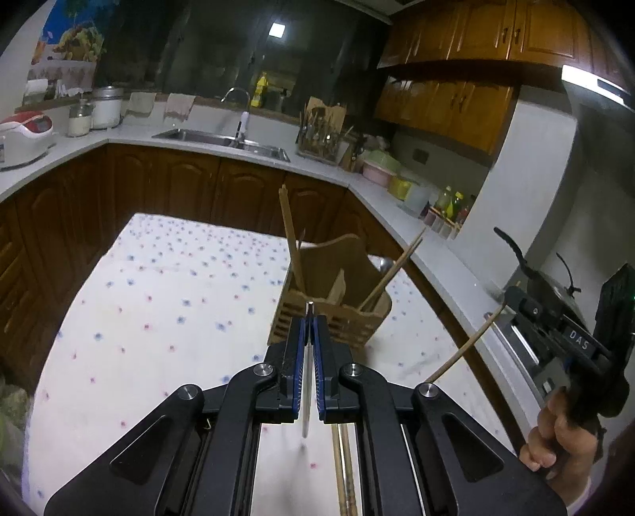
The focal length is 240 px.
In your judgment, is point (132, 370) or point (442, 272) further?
point (442, 272)

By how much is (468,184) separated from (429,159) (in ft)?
1.40

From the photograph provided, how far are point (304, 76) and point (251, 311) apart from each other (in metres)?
1.85

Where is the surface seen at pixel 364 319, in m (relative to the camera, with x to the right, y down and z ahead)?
(0.079, 0.080, 0.319)

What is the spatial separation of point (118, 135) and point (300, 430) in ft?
5.09

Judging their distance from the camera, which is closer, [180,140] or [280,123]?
[180,140]

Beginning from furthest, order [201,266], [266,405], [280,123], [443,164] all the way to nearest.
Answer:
[280,123] → [443,164] → [201,266] → [266,405]

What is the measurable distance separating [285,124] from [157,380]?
1711 mm

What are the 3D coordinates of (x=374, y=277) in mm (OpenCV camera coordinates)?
(103, 25, 357)

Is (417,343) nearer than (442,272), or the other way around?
(417,343)

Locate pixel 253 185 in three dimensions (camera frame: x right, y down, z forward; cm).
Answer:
(-27.9, -39.9, 124.5)

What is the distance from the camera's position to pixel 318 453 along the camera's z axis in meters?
0.23

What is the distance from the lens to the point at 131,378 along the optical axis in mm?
225

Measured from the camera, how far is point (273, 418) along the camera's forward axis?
0.06 metres

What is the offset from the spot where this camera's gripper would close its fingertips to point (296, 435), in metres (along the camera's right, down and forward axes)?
(-0.011, 0.183, 0.119)

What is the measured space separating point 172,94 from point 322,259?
173.2cm

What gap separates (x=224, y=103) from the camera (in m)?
1.37

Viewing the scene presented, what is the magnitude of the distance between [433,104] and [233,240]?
129.5 cm

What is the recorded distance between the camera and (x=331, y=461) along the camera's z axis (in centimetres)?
22.9

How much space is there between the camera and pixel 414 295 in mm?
613

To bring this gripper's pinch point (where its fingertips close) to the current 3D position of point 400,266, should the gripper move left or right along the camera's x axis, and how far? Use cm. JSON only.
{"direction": "right", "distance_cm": 13.5}

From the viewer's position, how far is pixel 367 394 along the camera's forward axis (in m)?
0.06

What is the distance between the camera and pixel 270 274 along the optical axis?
0.51 metres

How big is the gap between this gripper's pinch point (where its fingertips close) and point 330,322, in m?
0.20

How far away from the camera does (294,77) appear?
4.855 ft

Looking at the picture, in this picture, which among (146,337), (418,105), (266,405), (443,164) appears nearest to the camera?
(266,405)

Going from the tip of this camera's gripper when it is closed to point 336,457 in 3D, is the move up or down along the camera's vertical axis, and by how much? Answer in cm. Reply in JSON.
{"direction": "down", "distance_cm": 21.3}
